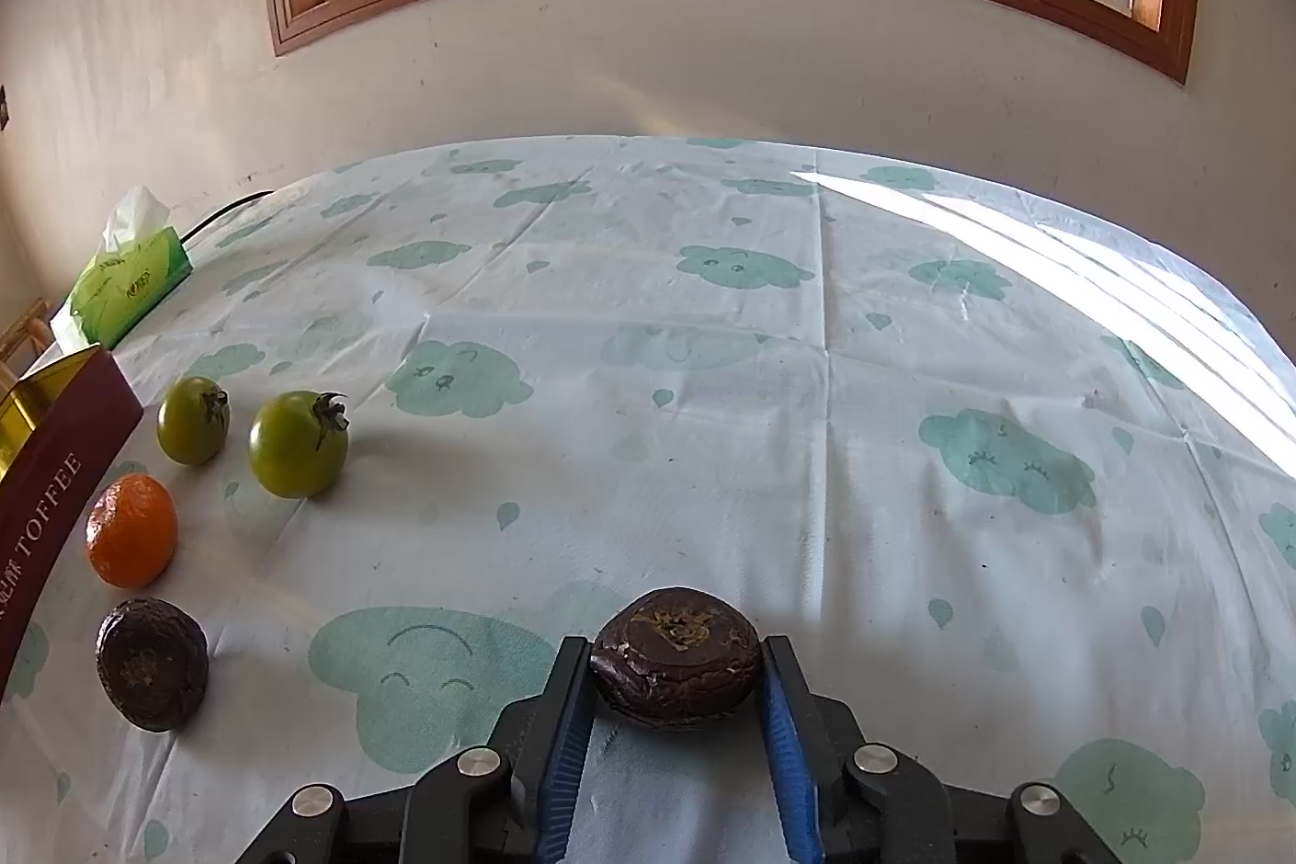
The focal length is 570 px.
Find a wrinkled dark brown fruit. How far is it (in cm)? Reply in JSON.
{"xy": [675, 658], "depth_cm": 10.7}
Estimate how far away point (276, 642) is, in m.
0.131
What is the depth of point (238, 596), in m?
0.140
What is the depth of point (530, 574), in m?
0.146
